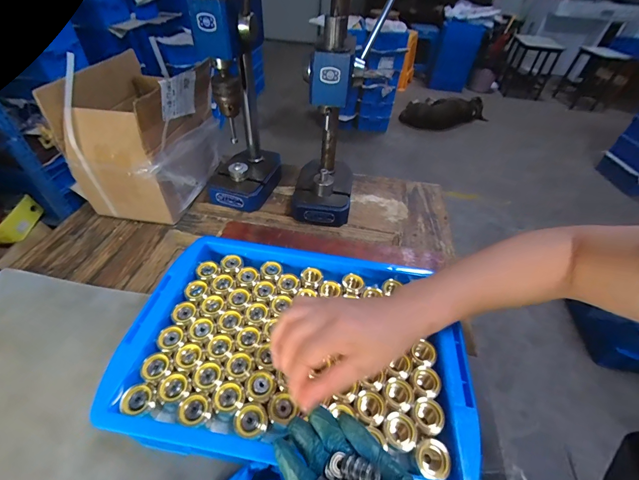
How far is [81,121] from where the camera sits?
19.80 inches

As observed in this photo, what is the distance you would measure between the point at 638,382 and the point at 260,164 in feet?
4.38

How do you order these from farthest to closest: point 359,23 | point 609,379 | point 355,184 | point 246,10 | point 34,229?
point 359,23 → point 34,229 → point 609,379 → point 355,184 → point 246,10

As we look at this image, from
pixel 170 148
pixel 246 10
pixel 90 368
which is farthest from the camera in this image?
pixel 170 148

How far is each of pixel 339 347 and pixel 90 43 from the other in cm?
175.4

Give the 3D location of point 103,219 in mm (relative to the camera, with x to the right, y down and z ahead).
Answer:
(-440, -42, 609)

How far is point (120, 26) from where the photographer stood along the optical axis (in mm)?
1412

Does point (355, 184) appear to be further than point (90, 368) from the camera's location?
Yes

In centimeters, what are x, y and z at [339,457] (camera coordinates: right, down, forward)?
(1.6, 16.5, 22.8)

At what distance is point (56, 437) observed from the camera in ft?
1.12

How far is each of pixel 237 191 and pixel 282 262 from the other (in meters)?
0.28

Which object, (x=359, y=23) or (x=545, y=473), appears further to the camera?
(x=359, y=23)

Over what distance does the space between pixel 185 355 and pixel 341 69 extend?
1.458 feet

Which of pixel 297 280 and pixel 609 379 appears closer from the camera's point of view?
pixel 297 280

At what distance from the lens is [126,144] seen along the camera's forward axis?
0.52m

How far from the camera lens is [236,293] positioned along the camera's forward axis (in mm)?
378

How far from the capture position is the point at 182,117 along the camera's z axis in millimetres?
593

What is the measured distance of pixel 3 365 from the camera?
0.39 m

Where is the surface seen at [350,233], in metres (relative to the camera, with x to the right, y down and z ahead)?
(0.067, -0.013, 0.636)

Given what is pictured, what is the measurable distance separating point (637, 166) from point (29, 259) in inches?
95.87

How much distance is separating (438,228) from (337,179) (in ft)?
0.80

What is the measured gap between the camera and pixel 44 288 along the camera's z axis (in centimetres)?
47.5

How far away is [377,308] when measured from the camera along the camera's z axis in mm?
255
